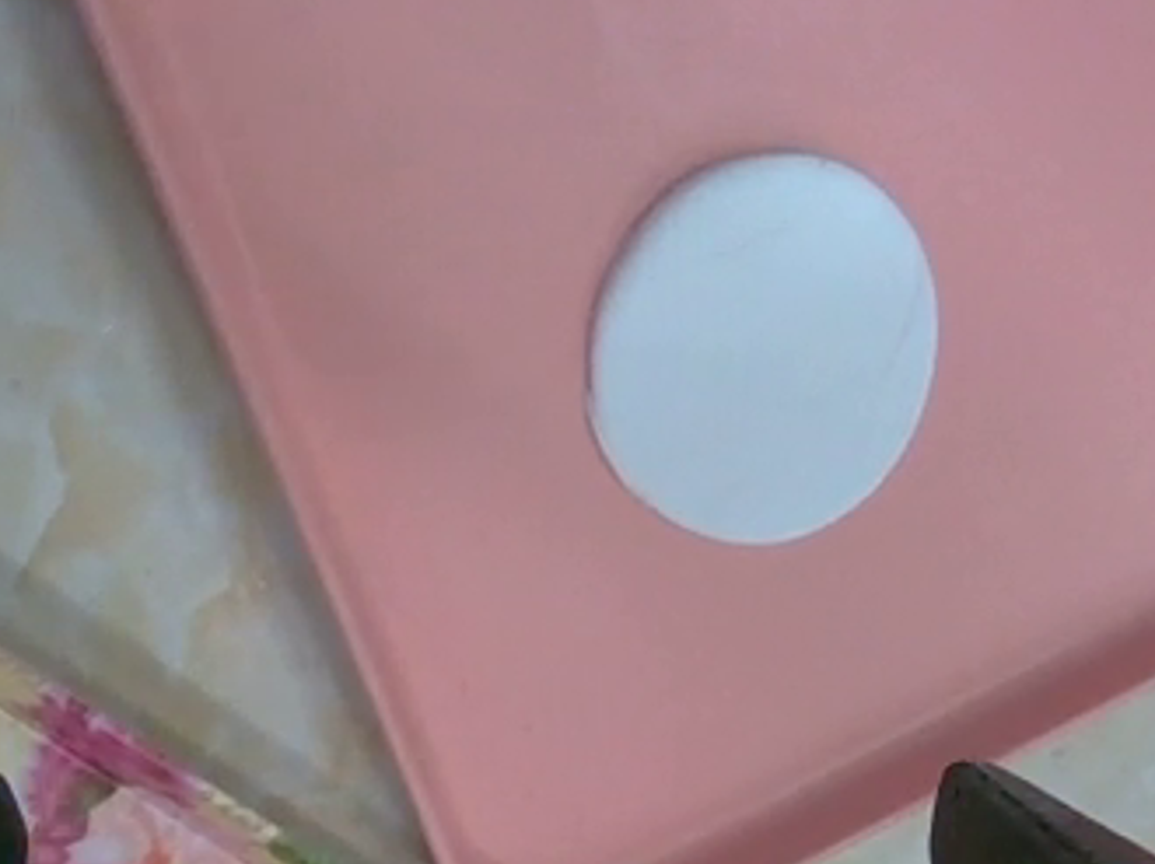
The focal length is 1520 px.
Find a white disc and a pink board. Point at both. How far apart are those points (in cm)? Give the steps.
White disc: at (764, 313), depth ≈ 24.5 cm
Pink board: at (1086, 5), depth ≈ 24.8 cm
Gap in the image plane ≈ 7.5 cm
Depth gap = 24.8 - 24.5 = 0.3 cm
Straight-line distance = √(gap in the image plane² + depth gap²) = √(7.5² + 0.3²) = 7.5 cm
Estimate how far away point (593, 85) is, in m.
0.226
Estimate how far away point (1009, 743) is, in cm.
28.6
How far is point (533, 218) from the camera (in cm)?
22.9
